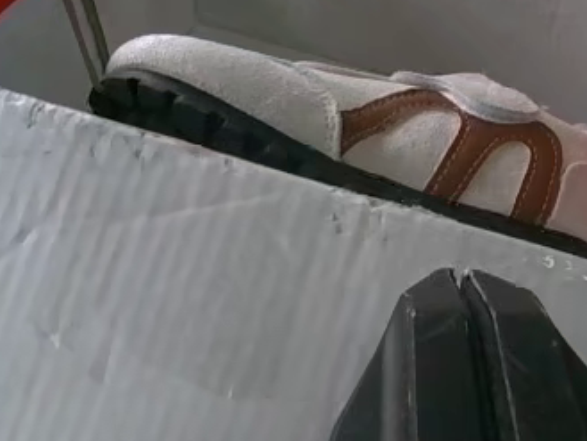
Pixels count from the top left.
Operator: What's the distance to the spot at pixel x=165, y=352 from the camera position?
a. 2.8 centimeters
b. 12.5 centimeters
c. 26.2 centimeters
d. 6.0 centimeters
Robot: b. 12.5 centimeters
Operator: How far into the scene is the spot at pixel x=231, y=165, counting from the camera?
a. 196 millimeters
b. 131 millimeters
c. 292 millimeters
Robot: b. 131 millimeters
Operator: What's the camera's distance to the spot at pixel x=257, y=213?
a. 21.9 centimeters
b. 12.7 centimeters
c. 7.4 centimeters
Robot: b. 12.7 centimeters
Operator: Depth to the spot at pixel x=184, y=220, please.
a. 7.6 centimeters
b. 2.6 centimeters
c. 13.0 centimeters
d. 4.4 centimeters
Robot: c. 13.0 centimeters
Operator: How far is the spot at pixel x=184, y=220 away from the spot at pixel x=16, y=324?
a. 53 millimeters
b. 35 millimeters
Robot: b. 35 millimeters
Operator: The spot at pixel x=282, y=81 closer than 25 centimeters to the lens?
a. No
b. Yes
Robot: b. Yes
